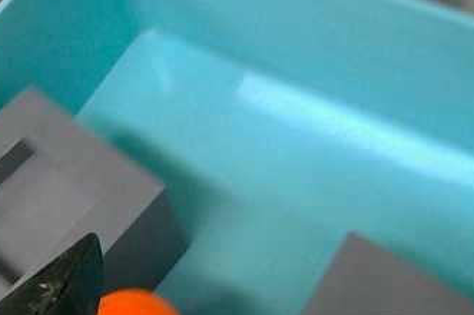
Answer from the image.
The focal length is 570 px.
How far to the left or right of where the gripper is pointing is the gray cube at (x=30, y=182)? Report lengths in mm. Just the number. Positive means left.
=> 123
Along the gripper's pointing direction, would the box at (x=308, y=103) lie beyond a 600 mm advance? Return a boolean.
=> False
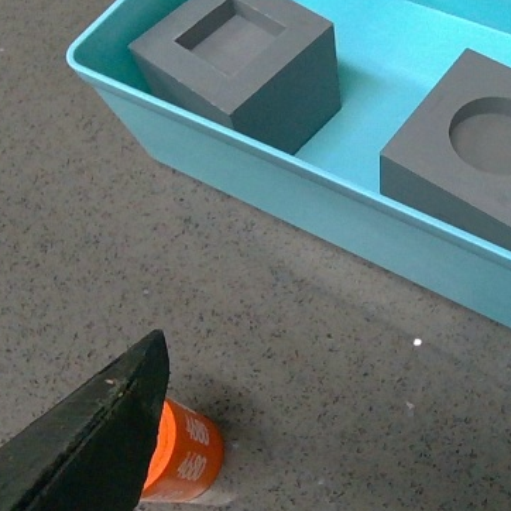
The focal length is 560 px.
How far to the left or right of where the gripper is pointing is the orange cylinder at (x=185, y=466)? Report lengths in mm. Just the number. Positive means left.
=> 78
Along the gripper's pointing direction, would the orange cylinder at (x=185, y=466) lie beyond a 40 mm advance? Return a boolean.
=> True
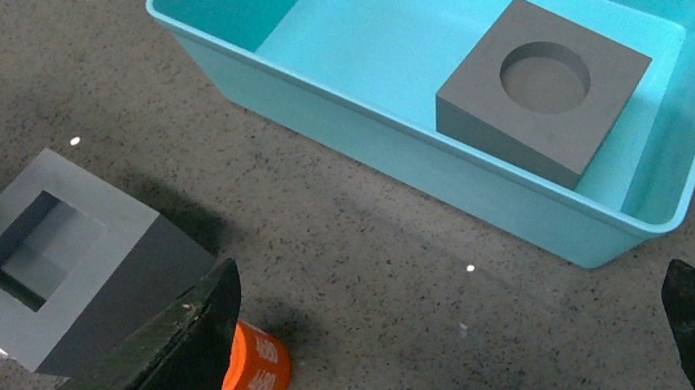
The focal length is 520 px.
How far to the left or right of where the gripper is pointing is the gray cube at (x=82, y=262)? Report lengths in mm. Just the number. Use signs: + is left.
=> 161
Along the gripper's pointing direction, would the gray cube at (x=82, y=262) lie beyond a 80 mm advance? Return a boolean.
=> True
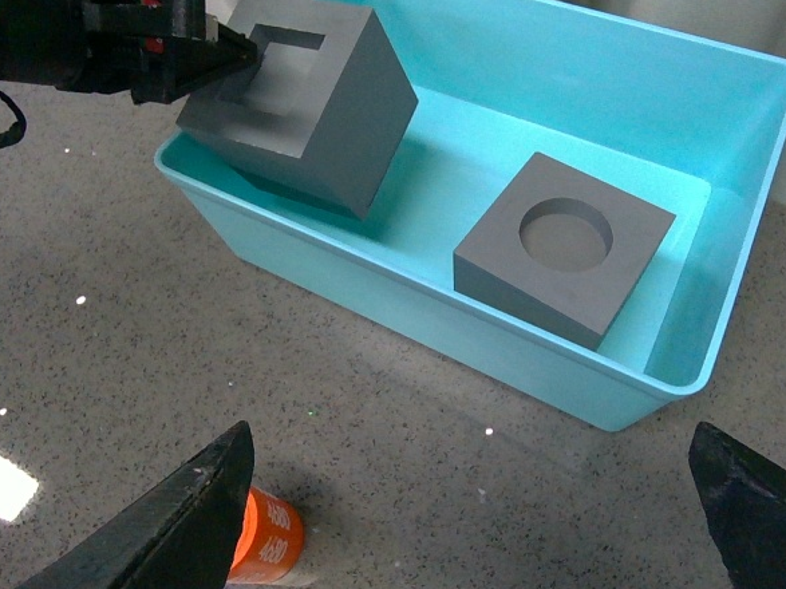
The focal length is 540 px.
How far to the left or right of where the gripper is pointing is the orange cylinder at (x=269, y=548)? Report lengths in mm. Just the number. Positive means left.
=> 78
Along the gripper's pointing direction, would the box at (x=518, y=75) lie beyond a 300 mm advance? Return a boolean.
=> True
